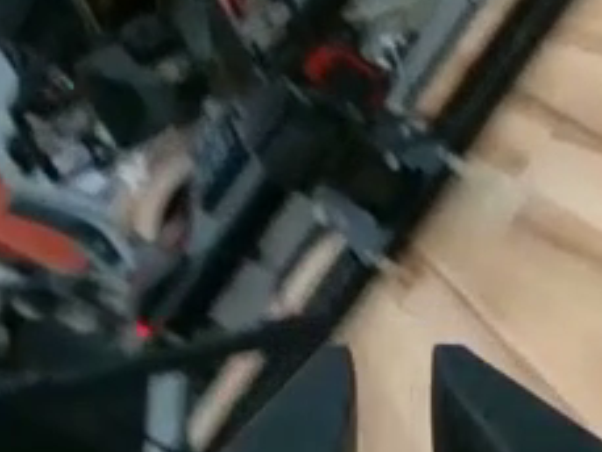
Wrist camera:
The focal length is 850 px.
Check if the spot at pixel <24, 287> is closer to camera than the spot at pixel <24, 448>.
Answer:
no
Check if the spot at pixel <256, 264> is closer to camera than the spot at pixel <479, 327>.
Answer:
no
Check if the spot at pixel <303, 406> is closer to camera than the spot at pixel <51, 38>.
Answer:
yes
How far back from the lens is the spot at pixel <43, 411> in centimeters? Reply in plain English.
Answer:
Roughly 73.5 centimetres.
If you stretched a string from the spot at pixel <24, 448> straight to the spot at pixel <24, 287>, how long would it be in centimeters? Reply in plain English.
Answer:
I'd say 94.1 centimetres.
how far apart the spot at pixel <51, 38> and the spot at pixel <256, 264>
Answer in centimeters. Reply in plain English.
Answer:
Approximately 56.9 centimetres.
